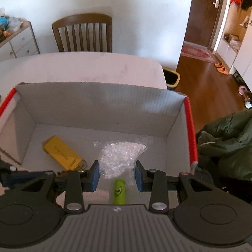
(1) Estimate the distance between the camera and the wooden chair at [83, 33]. I need it in millimeters. Digits only.
Solution: 887
(2) For this image, determine the depth of the green tube at [118, 191]. I need it in millimeters. Digits only.
Solution: 196
(3) How far off is the spot at pixel [204, 133] from whoever took this picture in millimeters? Digits only.
Solution: 596
(4) How long would a straight line from the white cardboard box at [98, 101] to the wooden chair at [83, 33] be in millimeters? Digits only.
Solution: 981
(5) How far is the white cardboard box at [98, 101] from where the picture was taken in millimeters? Digits only.
Solution: 210
(6) distance from the yellow carton at [63, 154] to the spot at pixel [209, 229] in millimeters? Digits only.
Solution: 211
(7) Which is closer to the camera if you compare the spot at pixel [153, 143] and the spot at pixel [209, 229]?
Solution: spot at pixel [209, 229]
